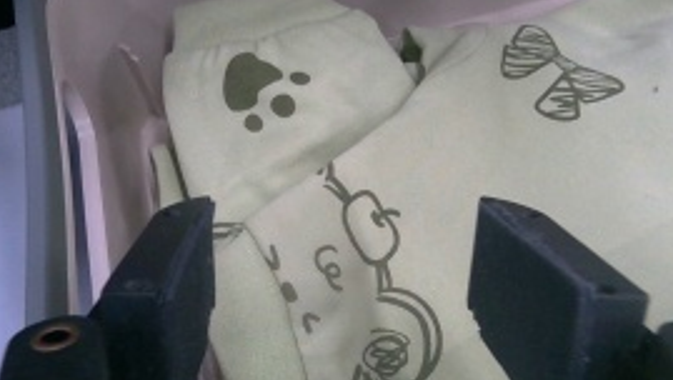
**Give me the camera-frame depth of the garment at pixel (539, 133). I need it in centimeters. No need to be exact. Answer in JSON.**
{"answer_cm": 19}

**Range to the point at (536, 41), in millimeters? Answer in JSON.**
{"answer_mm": 210}

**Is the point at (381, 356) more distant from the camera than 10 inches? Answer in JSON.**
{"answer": false}

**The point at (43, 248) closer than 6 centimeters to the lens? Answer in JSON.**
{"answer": false}

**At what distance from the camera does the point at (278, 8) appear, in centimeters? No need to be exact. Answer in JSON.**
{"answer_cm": 19}

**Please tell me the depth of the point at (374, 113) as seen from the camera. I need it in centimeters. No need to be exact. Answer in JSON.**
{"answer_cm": 18}

